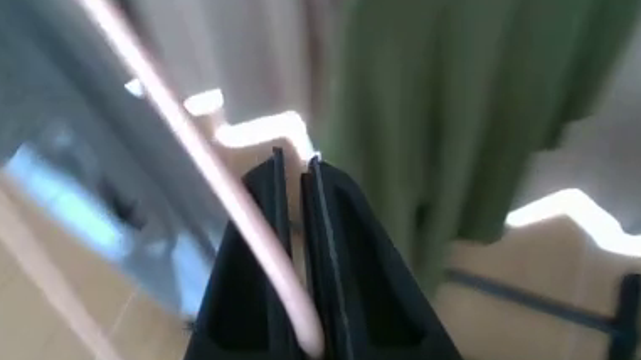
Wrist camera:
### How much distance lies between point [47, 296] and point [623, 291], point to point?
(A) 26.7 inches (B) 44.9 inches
B

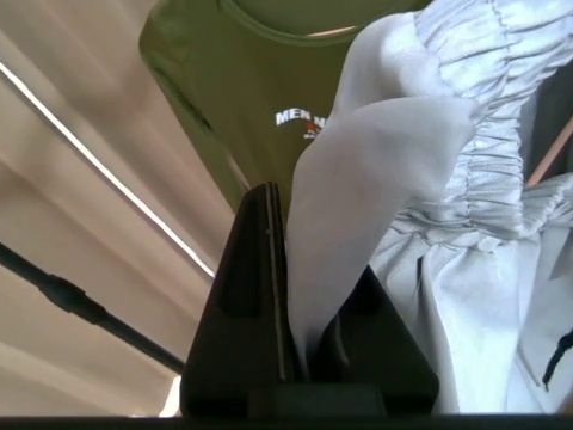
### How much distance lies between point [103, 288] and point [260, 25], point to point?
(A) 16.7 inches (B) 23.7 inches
B

